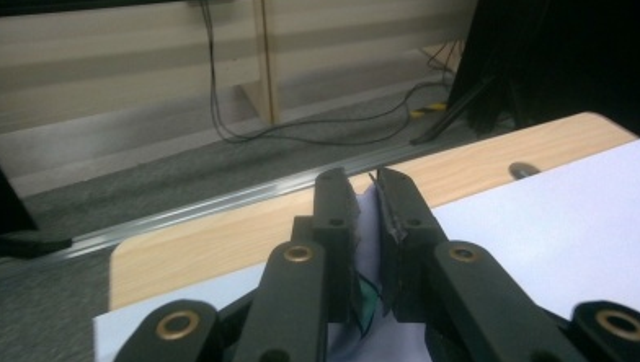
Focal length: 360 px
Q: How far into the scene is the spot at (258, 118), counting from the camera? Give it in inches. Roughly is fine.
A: 66
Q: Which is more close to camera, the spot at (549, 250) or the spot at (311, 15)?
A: spot at (549, 250)
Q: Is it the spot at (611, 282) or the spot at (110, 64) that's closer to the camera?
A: spot at (611, 282)
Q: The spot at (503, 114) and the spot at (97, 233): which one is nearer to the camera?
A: spot at (97, 233)
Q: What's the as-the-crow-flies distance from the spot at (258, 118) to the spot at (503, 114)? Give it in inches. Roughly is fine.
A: 44
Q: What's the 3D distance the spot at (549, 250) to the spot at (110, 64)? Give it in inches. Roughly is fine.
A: 50
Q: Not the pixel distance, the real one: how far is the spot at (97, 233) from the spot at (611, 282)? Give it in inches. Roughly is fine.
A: 52
